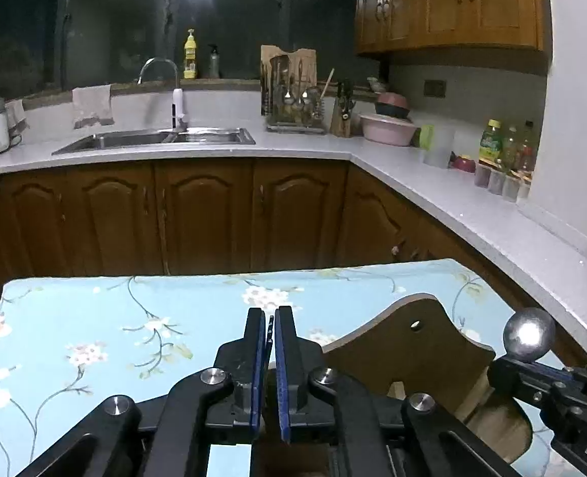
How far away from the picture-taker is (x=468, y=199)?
2.484ft

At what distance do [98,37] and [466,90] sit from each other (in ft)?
6.233

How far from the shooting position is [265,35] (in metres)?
1.443

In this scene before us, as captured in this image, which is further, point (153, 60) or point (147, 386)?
point (153, 60)

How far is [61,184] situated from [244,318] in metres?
1.004

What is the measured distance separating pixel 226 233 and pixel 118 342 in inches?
34.72

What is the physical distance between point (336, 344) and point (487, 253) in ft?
1.700

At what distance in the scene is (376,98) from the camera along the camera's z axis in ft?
5.024

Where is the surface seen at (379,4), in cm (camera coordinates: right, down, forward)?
(45.8, -114.4, 118.6)

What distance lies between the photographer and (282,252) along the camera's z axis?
1264mm

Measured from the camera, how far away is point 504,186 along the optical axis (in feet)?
2.642

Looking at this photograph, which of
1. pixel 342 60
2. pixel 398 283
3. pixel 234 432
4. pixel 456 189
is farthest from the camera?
pixel 342 60

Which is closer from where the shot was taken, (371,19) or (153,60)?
(153,60)

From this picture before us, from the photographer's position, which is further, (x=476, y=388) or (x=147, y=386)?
(x=147, y=386)

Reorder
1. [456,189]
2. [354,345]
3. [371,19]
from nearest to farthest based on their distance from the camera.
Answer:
[354,345] < [456,189] < [371,19]

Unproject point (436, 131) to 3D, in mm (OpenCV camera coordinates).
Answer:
(532, -390, 1019)

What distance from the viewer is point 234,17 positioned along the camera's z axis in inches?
53.83

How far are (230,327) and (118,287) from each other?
17.4 centimetres

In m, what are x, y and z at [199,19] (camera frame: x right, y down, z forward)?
(-0.475, -1.183, 1.327)

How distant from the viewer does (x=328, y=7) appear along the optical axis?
4.753 feet

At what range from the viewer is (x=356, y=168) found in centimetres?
109.5

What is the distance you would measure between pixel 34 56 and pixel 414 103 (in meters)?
2.232

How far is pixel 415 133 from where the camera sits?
4.734 feet
